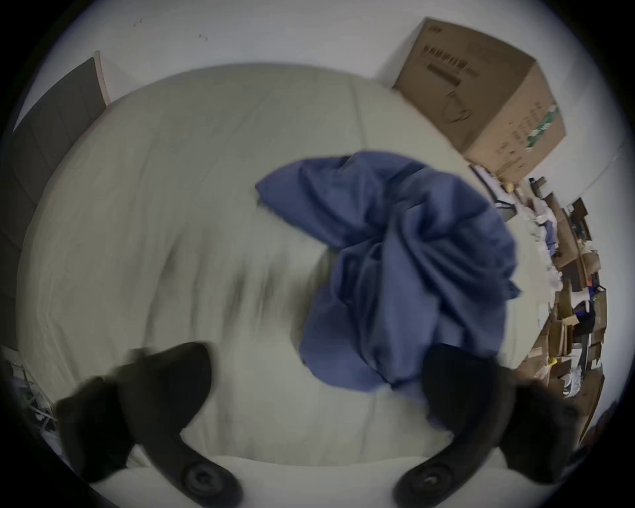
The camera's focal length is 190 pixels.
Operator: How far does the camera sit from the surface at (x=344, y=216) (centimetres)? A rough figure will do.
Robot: It's 19 cm away.
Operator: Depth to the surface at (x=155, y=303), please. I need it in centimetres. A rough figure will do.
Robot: About 13 cm from the camera.
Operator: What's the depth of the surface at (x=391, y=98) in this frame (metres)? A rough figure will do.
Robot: It's roughly 0.50 m from the lens.
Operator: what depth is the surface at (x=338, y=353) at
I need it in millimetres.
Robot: Somewhere near 144 mm.
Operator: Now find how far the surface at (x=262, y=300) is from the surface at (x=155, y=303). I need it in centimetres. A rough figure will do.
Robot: Approximately 11 cm.
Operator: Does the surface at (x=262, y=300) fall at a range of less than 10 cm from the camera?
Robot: No
